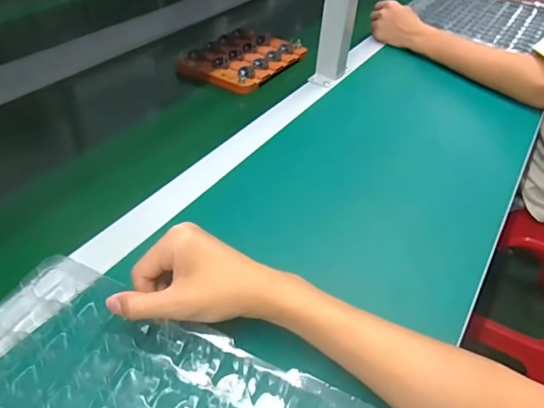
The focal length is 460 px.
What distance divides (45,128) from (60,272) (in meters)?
0.895

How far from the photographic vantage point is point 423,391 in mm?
324

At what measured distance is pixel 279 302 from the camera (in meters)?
0.353

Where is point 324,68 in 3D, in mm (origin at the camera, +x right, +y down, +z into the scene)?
(83, -211, 716)

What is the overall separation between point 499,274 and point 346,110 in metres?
0.899

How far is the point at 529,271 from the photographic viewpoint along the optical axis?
128.4cm

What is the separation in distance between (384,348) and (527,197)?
662mm

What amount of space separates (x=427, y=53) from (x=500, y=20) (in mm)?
276

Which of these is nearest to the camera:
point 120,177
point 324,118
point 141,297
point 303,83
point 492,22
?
point 141,297

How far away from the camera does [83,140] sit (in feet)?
4.012

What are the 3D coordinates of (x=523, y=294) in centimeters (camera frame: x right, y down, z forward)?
(71.0, 25.4, 127.6)

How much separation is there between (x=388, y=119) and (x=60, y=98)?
2.837 feet

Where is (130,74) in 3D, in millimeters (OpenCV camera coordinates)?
(-389, -357, 1282)

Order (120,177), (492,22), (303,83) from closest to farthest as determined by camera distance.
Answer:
(303,83)
(120,177)
(492,22)

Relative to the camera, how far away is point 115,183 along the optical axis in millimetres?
813

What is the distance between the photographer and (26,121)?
3.665 ft

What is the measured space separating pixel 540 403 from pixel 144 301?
28.2 cm

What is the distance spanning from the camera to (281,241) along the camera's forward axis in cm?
54.2

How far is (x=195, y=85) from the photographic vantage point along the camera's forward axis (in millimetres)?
735

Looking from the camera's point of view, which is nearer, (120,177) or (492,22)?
(120,177)

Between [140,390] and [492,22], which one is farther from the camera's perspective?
[492,22]

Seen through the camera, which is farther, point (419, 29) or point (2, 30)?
point (2, 30)

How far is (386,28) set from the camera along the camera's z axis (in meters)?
0.821
